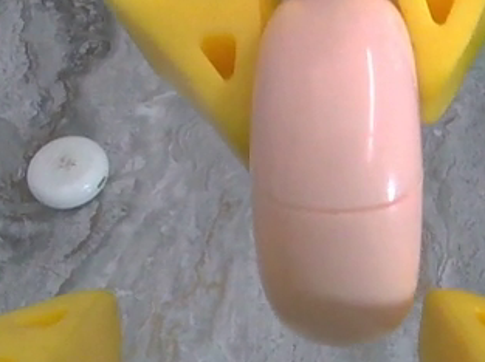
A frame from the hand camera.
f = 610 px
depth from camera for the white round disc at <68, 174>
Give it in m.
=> 0.367 metres
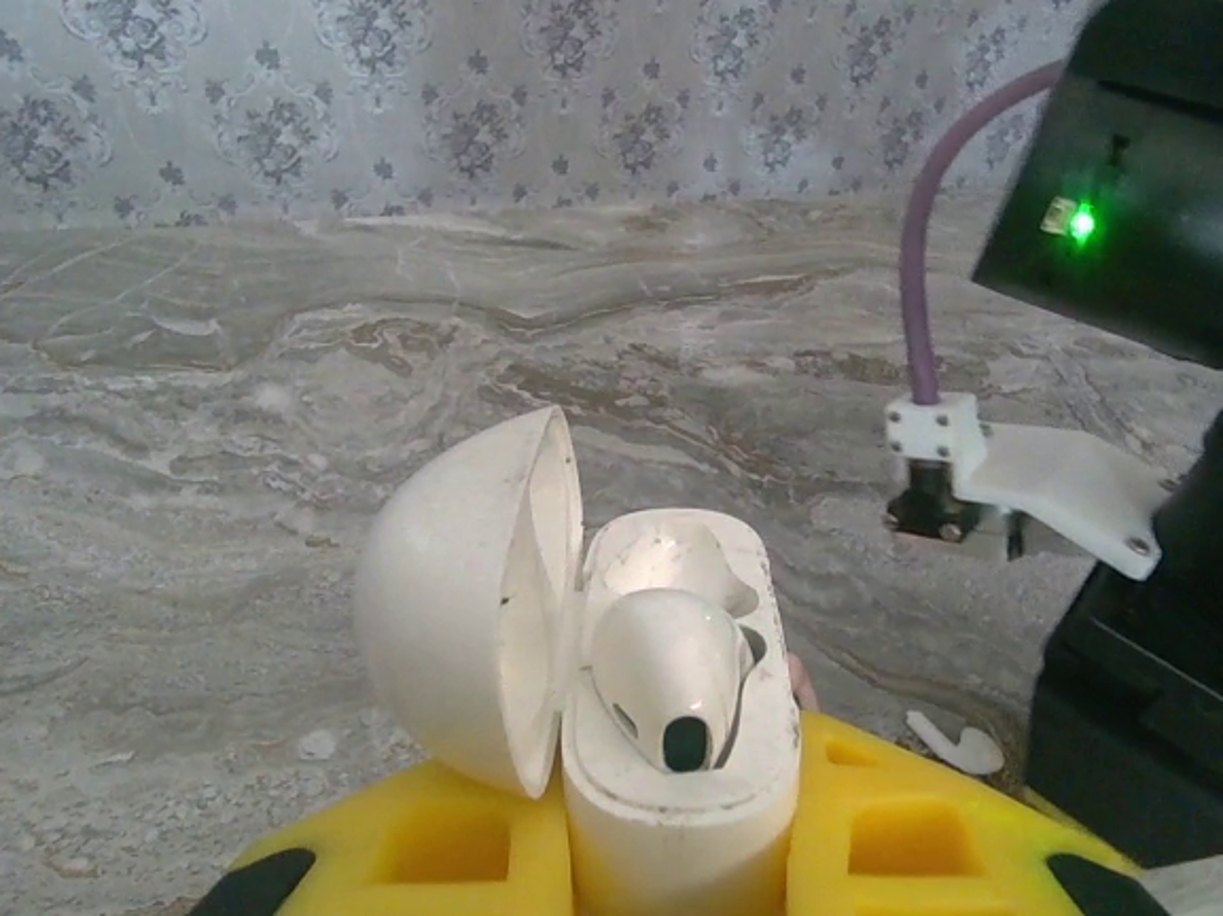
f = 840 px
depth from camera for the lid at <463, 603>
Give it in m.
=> 0.063 metres
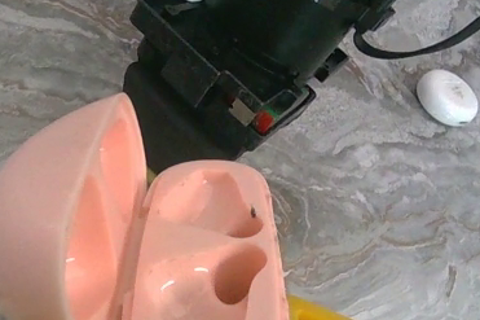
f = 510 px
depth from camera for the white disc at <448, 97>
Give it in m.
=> 0.384 metres
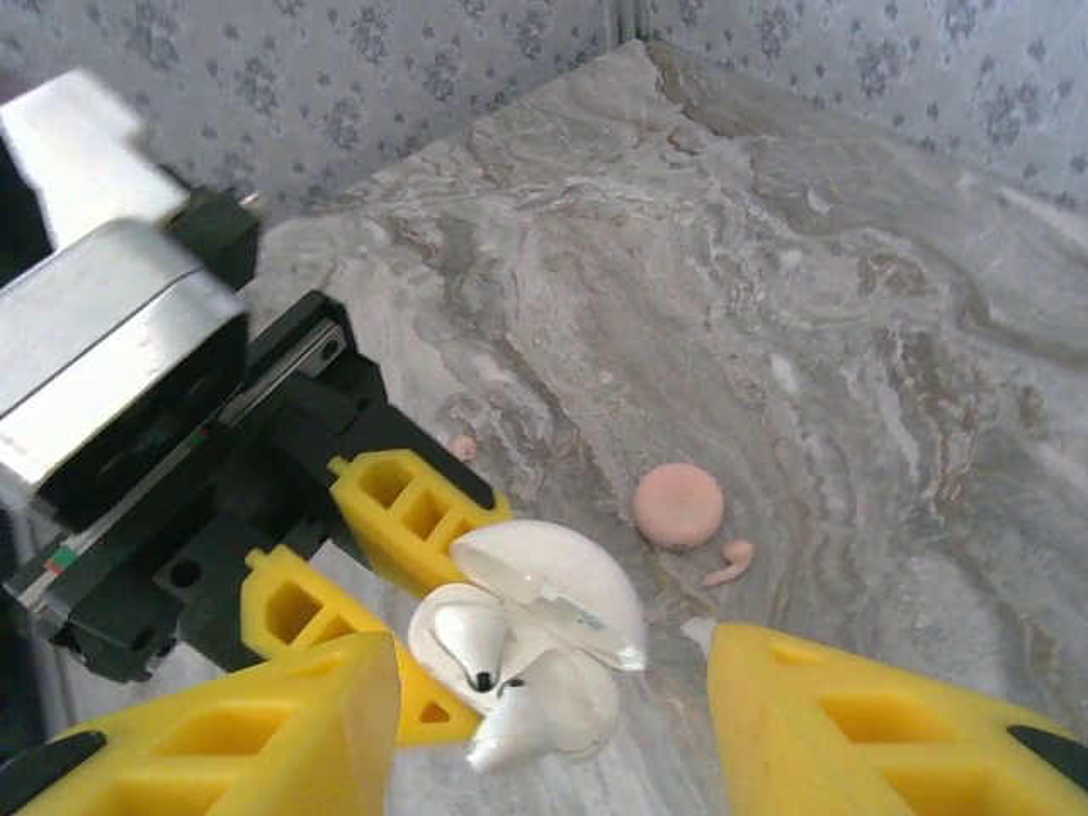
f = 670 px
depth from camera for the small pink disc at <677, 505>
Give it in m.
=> 0.358 metres
